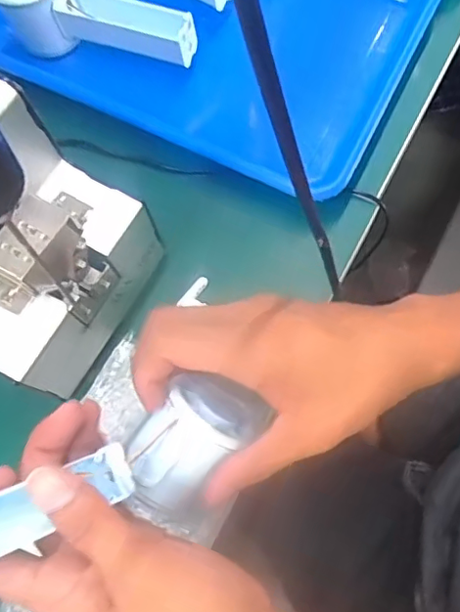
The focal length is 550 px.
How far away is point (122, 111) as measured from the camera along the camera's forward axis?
40.8 cm

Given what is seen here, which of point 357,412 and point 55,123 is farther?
point 55,123

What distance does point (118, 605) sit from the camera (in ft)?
0.742

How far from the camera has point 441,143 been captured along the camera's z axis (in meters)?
1.258

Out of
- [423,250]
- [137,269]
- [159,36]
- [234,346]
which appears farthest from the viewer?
[423,250]

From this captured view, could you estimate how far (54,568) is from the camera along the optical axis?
0.804 ft

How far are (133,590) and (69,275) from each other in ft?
0.558

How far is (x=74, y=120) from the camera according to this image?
0.427m

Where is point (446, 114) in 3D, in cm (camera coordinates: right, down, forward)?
(49.8, -43.6, 121.8)

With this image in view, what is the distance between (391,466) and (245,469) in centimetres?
27.3

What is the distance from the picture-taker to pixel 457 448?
48.0cm

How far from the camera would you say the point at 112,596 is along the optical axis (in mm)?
232

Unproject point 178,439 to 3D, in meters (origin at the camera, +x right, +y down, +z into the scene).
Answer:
(-0.025, 0.069, 0.281)

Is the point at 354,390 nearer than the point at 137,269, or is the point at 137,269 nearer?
the point at 354,390

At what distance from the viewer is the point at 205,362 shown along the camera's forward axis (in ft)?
0.850

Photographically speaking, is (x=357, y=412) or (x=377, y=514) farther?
(x=377, y=514)

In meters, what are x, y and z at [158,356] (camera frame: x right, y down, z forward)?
(-0.033, 0.024, 0.260)

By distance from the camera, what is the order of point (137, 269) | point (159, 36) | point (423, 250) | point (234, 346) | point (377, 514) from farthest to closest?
1. point (423, 250)
2. point (377, 514)
3. point (159, 36)
4. point (137, 269)
5. point (234, 346)

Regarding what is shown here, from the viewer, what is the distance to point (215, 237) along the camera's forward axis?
0.452 m

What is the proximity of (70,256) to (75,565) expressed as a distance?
0.159 m

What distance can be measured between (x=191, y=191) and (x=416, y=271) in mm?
824

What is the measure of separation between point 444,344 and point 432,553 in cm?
24.7

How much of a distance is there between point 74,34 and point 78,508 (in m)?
0.359
